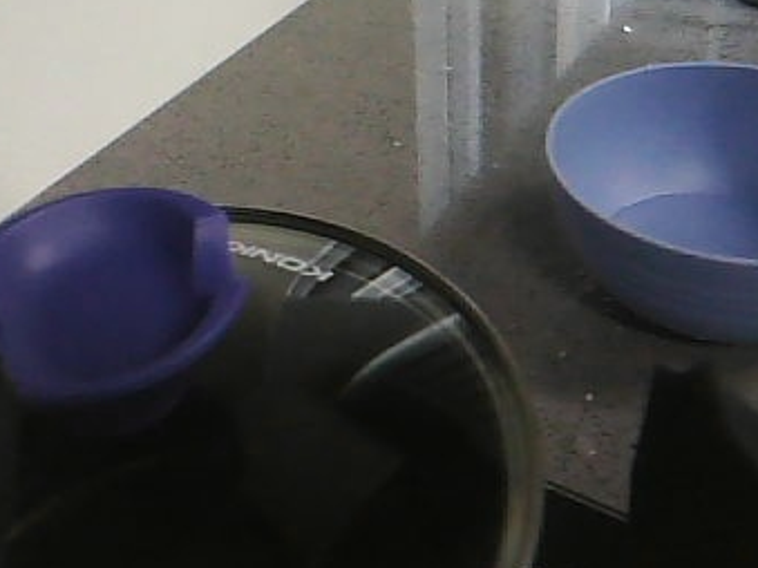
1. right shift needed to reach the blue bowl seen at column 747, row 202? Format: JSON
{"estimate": true}
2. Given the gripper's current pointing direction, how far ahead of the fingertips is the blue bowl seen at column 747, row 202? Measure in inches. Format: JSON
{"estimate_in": 14.4}
